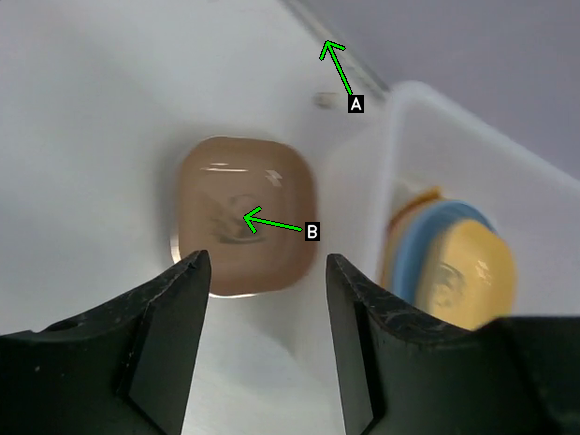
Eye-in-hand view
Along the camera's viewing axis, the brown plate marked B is 36.2 cm out.
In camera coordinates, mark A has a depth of 43.6 cm.
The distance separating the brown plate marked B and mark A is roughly 23.7 cm.
